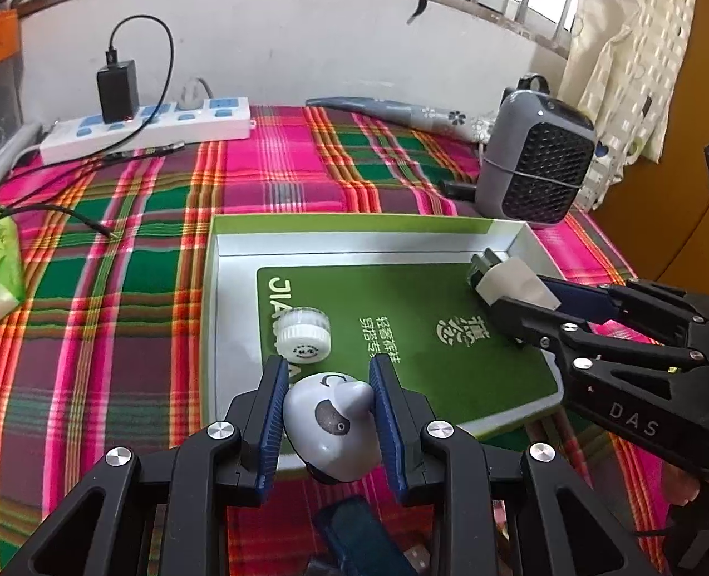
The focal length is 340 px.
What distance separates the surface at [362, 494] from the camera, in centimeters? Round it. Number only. 14
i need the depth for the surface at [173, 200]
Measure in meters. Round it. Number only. 0.24
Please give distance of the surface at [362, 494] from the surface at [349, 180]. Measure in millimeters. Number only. 257
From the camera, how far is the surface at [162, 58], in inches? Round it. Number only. 15
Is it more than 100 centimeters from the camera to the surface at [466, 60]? No
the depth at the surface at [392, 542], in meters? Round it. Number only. 0.11
